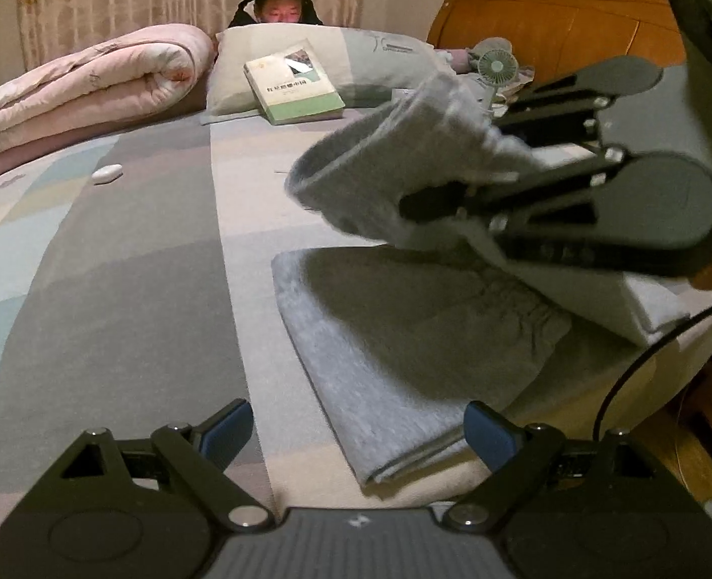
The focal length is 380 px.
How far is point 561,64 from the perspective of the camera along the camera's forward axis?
97.9cm

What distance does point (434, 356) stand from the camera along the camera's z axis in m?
0.23

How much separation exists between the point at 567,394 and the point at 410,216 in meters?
0.16

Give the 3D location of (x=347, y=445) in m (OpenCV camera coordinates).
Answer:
(-0.004, 0.084, 0.191)

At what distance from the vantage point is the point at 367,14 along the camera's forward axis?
7.041 feet

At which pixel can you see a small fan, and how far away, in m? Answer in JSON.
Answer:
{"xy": [497, 67], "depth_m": 0.762}

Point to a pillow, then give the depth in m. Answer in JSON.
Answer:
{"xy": [373, 62], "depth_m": 0.829}

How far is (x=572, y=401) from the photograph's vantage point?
0.723 feet

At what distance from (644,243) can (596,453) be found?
59mm

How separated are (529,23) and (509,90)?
1.145 feet

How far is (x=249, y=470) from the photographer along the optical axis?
0.594ft

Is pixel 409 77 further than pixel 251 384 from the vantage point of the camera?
Yes

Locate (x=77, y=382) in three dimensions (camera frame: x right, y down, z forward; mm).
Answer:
(-206, 64, 215)

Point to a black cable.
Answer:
(640, 360)

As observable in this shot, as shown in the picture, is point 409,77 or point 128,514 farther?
point 409,77

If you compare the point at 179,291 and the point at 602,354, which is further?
the point at 179,291

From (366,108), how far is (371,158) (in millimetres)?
812

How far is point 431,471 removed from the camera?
18.5 centimetres

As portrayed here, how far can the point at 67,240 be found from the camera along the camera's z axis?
1.206 feet

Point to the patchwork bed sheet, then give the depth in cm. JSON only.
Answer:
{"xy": [136, 279], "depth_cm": 30.7}

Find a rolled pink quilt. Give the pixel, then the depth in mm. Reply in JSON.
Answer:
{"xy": [91, 93], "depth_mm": 705}

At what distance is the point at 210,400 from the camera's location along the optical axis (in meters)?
0.21

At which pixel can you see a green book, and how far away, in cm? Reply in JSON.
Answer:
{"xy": [293, 82], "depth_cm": 75.9}
